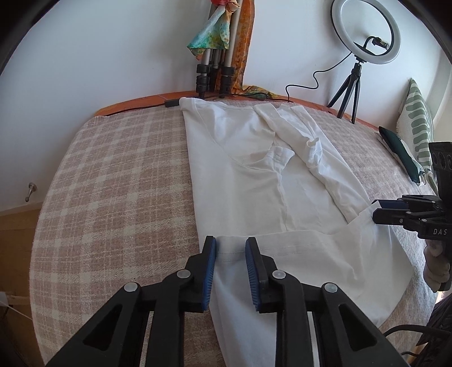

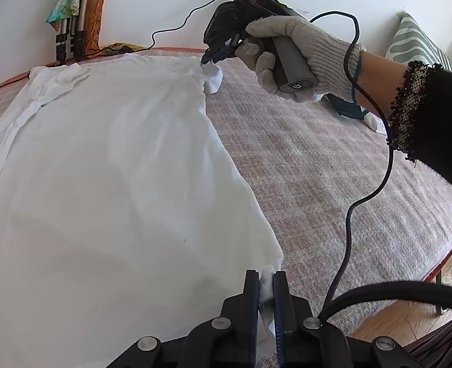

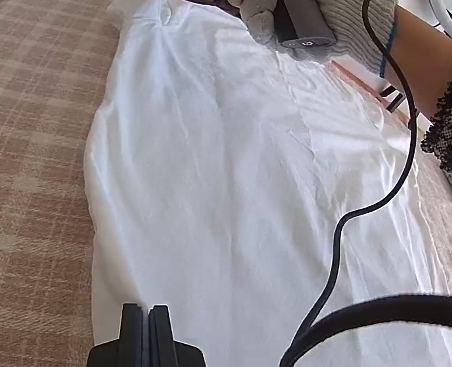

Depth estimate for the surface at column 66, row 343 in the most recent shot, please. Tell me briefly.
Somewhere near 14.0 centimetres.
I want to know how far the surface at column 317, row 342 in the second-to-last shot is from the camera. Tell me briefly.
6.2 centimetres or so.
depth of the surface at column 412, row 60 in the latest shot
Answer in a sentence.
I'd estimate 22.5 centimetres.
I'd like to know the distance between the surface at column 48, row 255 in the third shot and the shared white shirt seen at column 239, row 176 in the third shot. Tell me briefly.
Around 14.6 centimetres, point to point.
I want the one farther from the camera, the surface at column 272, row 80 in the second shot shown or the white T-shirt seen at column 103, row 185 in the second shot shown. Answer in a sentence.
It's the surface at column 272, row 80 in the second shot shown.
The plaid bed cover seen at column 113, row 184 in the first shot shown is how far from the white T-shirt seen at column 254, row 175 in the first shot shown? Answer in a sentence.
It's about 15.9 centimetres.
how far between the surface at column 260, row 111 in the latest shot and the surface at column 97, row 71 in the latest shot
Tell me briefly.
Estimated: 15.5 centimetres.
